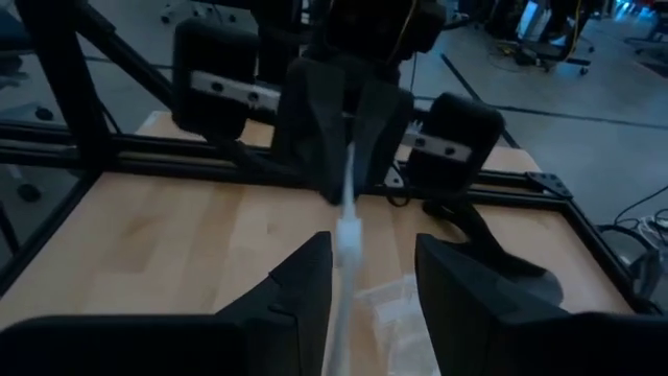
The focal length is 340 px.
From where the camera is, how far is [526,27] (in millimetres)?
3897

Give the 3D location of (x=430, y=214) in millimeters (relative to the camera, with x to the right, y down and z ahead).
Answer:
(141, 37, 512)

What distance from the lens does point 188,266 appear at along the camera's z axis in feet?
1.272

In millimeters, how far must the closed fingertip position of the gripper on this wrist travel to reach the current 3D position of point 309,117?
85

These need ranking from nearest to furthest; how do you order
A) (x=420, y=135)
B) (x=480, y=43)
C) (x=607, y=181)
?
(x=420, y=135) → (x=607, y=181) → (x=480, y=43)

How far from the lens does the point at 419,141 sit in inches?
8.17

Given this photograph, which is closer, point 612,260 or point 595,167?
point 612,260

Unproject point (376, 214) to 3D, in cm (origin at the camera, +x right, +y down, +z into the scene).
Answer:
(5.7, 3.6, 49.8)

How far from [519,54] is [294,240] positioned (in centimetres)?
415.1

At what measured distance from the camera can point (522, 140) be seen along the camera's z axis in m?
2.364

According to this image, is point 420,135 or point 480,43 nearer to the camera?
point 420,135

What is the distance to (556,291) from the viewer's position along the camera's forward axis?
14.67 inches

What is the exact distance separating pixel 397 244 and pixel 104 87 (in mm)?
2392

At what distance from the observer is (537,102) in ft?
9.587

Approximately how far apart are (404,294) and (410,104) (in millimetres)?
277

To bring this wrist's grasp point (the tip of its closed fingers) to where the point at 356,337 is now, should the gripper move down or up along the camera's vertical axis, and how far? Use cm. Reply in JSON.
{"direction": "down", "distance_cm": 13.6}

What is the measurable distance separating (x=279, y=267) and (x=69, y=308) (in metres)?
0.372

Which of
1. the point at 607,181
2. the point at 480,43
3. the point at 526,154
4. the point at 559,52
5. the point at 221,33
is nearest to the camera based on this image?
the point at 221,33

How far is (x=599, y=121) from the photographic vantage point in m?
2.779

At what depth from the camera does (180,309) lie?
0.349 meters

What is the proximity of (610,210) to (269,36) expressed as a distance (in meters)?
2.042

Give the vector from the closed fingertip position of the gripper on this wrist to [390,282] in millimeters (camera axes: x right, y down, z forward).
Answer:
(54, 93, 301)

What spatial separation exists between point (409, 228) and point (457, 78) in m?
2.979

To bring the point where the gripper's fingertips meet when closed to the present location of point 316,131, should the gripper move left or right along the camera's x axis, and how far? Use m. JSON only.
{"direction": "left", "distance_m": 0.020}

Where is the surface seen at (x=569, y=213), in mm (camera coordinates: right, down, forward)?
(379, 39, 549)

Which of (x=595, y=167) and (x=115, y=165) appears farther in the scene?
(x=595, y=167)

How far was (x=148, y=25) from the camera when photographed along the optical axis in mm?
3047
